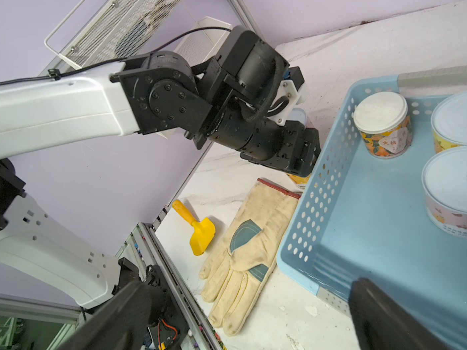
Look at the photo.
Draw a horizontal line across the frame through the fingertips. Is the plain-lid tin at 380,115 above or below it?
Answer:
In the frame, the plain-lid tin at 380,115 is above the fingertips.
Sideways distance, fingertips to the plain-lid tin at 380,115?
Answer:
18.3 cm to the right or so.
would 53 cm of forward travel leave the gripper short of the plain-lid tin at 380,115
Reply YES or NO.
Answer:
NO
